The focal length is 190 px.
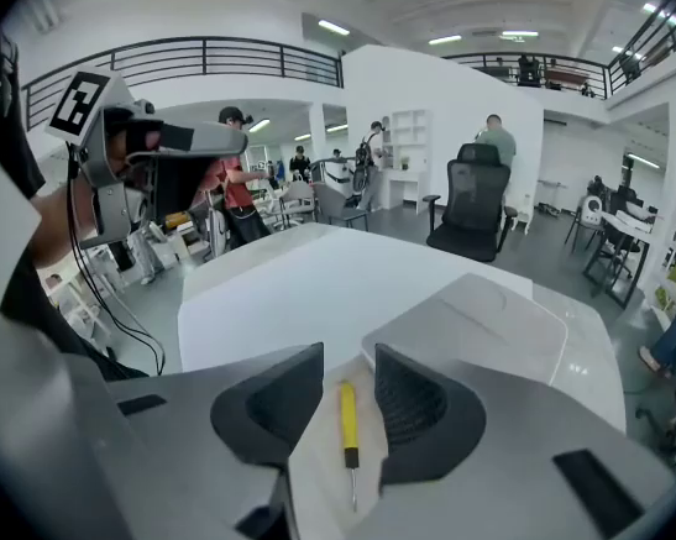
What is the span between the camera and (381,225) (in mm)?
2804

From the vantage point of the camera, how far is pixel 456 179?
4.123 ft

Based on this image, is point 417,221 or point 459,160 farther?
point 417,221

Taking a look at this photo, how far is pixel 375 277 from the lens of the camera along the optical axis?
46.6 centimetres

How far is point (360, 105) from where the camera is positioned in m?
3.104

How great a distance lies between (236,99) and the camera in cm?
219.2

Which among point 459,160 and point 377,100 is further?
point 377,100

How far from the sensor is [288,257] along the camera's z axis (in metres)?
0.607

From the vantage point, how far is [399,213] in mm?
3223

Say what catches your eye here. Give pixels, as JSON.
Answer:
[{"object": "yellow screwdriver", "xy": [349, 424]}]

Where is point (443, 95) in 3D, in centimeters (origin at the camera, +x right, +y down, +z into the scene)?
(172.1, -287.3, 207.4)

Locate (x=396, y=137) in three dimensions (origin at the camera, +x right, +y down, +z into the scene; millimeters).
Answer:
(1105, -2545, 3002)

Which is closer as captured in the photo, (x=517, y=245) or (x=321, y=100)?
(x=517, y=245)

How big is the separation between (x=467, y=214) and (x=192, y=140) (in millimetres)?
1735

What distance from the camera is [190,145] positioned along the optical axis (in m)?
0.100

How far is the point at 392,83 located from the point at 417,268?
4.069 meters

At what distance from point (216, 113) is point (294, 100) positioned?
1.521 m

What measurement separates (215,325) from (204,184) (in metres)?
0.338
